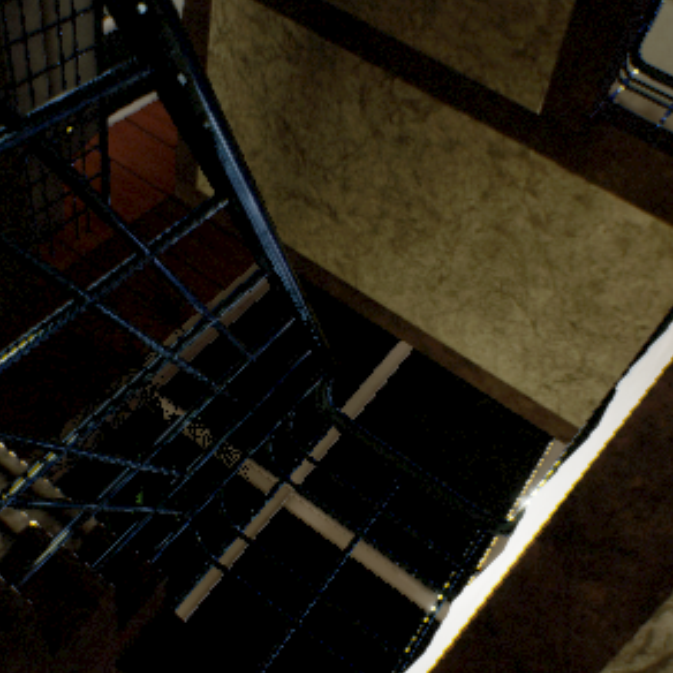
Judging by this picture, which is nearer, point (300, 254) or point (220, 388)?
point (220, 388)

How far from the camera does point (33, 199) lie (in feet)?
16.8

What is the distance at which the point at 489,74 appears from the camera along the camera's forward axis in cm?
405

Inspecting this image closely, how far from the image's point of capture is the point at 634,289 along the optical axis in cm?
443

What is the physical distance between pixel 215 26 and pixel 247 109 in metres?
0.56

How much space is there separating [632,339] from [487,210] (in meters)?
1.18

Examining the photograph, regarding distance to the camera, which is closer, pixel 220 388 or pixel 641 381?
pixel 641 381

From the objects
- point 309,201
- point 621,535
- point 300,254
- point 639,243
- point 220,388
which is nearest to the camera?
point 621,535

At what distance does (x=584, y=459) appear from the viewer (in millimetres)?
1347

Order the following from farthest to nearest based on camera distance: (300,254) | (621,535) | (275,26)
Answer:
1. (300,254)
2. (275,26)
3. (621,535)

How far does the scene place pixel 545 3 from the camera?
11.1ft

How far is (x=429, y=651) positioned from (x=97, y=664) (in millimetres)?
784

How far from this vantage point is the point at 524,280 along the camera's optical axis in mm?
4812

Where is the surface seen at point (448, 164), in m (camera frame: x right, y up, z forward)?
(0.66, 1.02, 4.64)

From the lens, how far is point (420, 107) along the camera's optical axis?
4.52 meters

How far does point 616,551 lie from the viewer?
1.28m

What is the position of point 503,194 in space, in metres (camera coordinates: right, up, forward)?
(0.98, 0.82, 4.55)

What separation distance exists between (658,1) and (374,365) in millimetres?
2912

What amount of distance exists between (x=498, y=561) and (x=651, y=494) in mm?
376

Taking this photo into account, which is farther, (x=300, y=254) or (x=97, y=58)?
(x=300, y=254)

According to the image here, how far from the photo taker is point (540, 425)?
5.45 metres

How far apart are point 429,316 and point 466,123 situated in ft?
4.90

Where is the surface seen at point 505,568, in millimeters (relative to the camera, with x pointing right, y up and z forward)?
(311, -436, 1364)
